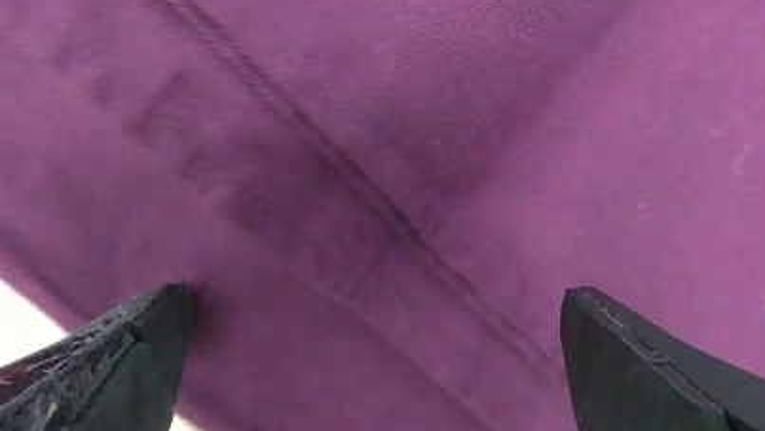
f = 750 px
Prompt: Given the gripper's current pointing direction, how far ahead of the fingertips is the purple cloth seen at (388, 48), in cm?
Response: 5.0 cm

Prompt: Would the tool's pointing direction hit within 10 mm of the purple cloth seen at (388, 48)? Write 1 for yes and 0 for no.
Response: 0

